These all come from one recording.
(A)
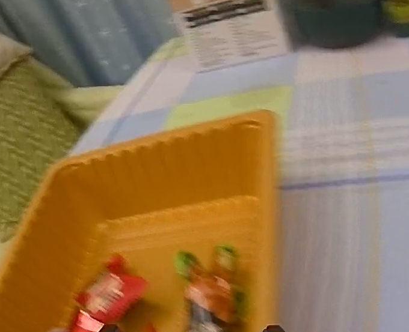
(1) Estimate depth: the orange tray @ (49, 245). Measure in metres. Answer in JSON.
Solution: {"value_m": 0.36}
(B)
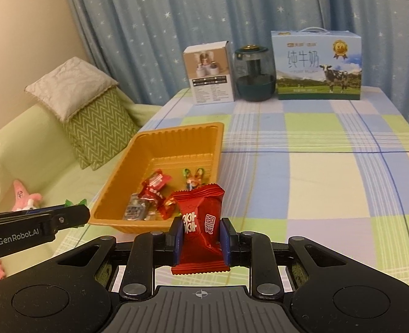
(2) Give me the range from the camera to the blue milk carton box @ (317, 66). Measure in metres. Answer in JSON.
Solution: {"value_m": 0.56}
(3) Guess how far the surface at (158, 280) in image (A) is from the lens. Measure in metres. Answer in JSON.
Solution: {"value_m": 0.34}
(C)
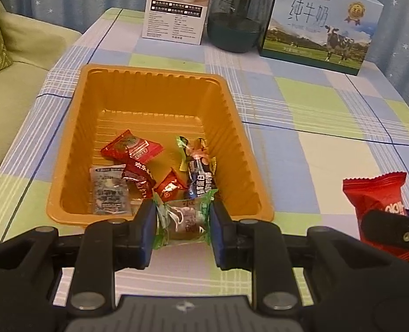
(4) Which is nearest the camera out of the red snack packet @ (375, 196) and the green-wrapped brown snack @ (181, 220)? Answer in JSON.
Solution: {"value": "green-wrapped brown snack"}
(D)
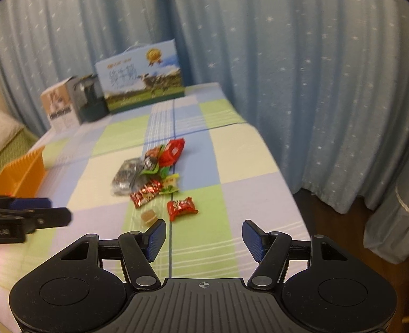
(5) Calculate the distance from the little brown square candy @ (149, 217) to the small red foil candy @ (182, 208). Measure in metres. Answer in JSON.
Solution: {"value_m": 0.05}
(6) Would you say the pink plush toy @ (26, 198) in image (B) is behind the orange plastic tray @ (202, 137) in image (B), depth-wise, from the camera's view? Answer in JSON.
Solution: {"value": true}
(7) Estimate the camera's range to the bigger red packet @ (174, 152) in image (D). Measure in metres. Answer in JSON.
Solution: {"value_m": 0.36}
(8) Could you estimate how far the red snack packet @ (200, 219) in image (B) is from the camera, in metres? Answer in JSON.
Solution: {"value_m": 0.13}
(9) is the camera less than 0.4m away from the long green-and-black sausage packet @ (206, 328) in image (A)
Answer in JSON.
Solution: {"value": true}
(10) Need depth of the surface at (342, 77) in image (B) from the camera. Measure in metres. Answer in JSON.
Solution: {"value_m": 0.55}
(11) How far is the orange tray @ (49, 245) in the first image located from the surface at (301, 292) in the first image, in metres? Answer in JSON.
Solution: {"value_m": 0.21}
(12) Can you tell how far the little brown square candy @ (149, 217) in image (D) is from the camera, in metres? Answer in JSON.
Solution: {"value_m": 0.26}
